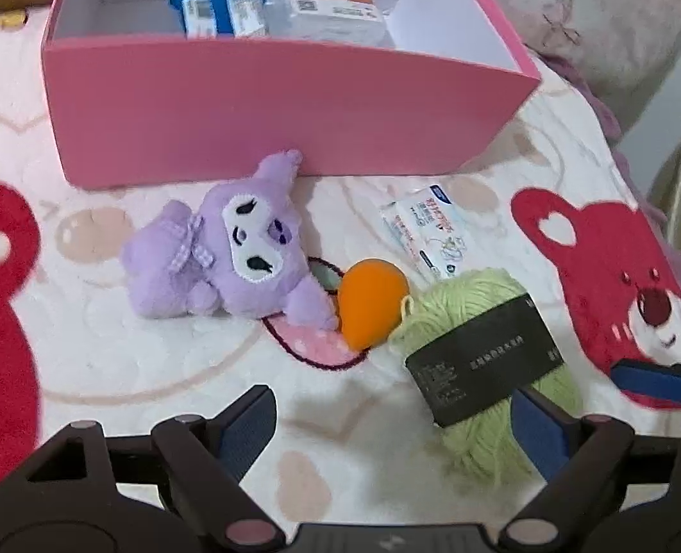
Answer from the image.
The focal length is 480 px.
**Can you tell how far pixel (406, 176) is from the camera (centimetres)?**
34.3 cm.

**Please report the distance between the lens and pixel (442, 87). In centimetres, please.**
About 25.6 cm.

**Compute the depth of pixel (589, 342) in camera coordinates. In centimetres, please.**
That's 32.1 cm.

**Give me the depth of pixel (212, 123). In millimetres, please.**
Estimated at 241 mm.

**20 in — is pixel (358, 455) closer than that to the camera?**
yes

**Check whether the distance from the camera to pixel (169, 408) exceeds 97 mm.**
yes

